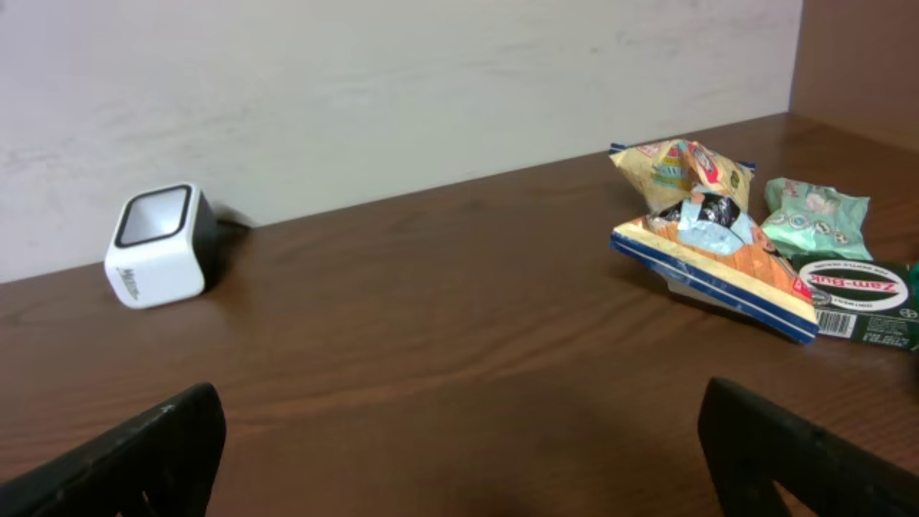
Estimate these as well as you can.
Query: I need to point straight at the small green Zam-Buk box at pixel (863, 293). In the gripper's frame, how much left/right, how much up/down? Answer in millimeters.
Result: To center the small green Zam-Buk box at pixel (863, 293) on the tool axis, the gripper moves 260 mm right and 73 mm down.
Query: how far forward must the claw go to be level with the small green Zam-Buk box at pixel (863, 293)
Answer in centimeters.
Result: The small green Zam-Buk box at pixel (863, 293) is 18.9 cm ahead.
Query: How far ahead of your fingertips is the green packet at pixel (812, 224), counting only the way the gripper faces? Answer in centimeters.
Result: It's 26.7 cm.
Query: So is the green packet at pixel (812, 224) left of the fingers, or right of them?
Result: The green packet at pixel (812, 224)? right.
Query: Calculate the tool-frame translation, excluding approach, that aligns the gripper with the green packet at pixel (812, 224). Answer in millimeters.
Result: To center the green packet at pixel (812, 224) on the tool axis, the gripper moves 276 mm right and 55 mm down.
